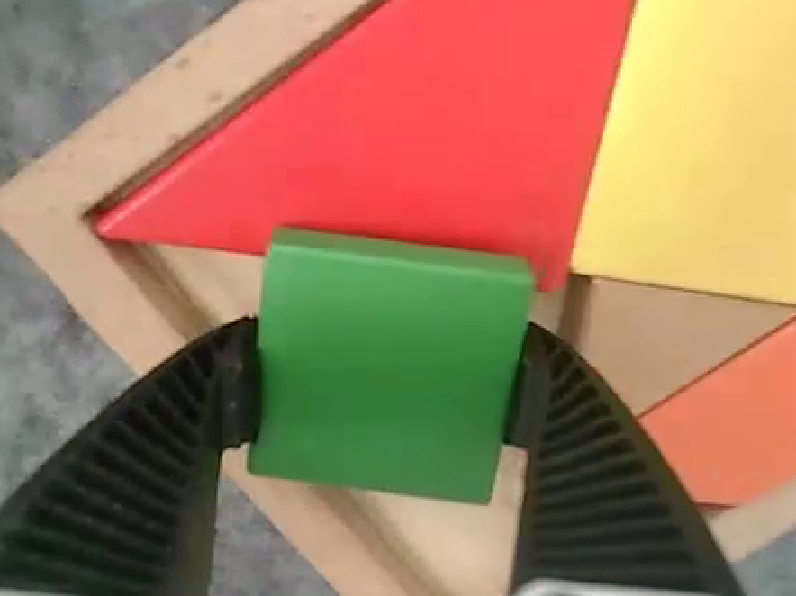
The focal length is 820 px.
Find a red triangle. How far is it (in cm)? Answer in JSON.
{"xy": [445, 125], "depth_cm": 12.6}
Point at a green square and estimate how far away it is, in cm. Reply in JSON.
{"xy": [389, 341], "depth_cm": 11.4}
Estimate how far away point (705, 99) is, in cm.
12.5
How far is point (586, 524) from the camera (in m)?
0.087
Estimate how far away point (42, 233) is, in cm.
12.9
